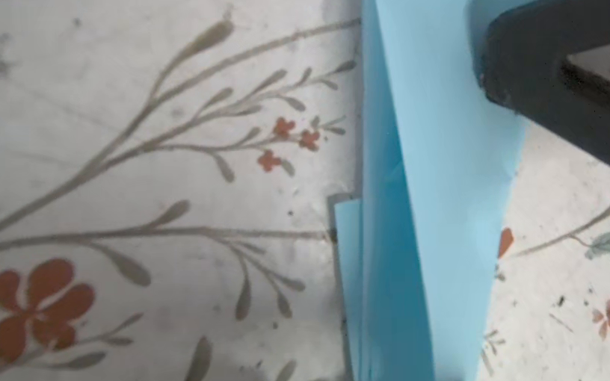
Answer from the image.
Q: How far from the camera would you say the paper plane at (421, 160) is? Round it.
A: 10 cm
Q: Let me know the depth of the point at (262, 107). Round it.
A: 9 cm
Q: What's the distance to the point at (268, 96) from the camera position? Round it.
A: 9 cm
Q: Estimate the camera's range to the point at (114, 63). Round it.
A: 9 cm
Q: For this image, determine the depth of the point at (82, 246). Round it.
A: 9 cm
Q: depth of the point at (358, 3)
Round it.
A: 10 cm
